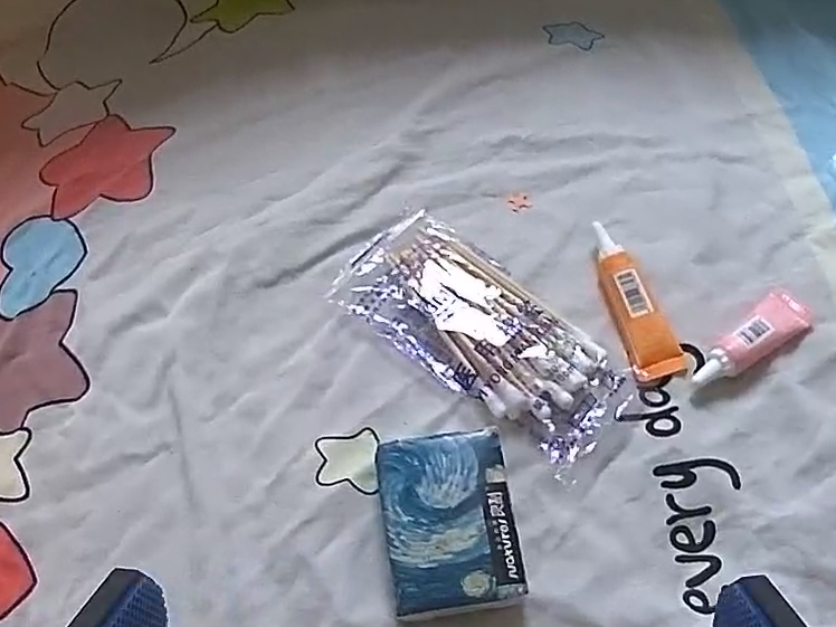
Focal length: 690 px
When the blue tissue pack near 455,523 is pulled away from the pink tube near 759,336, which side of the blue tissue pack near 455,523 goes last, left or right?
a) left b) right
b
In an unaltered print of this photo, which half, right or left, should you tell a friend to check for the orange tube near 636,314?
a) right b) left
a
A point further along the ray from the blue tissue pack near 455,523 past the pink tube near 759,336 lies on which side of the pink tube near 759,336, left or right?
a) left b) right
b
